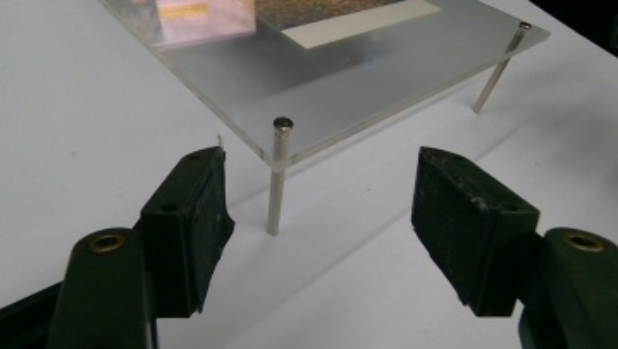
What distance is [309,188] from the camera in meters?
0.215

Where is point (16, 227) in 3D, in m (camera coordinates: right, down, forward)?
(-0.128, 0.023, 0.158)

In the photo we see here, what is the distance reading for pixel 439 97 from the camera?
30.8 centimetres

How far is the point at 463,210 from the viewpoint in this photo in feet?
0.271

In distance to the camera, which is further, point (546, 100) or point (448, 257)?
point (546, 100)

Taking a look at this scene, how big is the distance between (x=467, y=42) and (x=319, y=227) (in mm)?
149

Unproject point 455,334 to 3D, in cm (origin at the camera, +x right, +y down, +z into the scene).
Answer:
(7.2, 7.9, 18.6)

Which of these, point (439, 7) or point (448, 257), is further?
point (439, 7)

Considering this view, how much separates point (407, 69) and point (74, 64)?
0.196m

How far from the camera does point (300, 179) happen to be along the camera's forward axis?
0.217 meters

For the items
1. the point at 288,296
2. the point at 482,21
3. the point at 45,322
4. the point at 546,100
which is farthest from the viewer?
the point at 546,100

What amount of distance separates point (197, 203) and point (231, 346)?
0.103 m

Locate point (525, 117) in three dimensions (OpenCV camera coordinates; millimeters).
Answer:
(186, -49, 326)

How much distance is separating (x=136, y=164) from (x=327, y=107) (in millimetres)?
107

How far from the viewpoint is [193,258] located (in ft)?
0.241

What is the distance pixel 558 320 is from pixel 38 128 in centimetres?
22.8

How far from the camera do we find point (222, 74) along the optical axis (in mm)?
163

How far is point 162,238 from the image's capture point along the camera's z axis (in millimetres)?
71

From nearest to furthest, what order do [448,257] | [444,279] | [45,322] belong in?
[45,322], [448,257], [444,279]

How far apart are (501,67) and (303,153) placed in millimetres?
217

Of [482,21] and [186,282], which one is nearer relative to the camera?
[186,282]

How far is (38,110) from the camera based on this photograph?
19.6 centimetres

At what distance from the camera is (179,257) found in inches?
2.84
